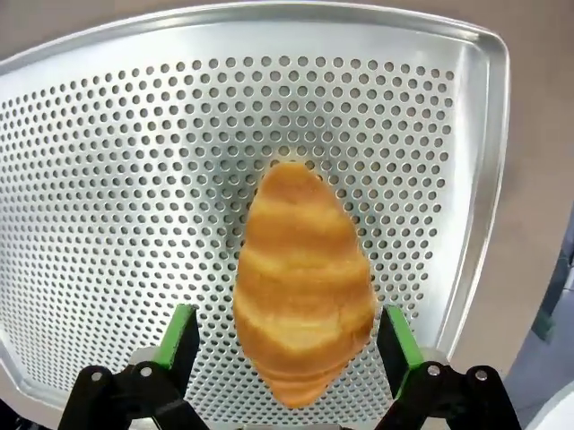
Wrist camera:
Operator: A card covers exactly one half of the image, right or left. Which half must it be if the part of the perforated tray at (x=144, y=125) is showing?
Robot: right
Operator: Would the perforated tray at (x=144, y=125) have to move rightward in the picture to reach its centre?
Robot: yes
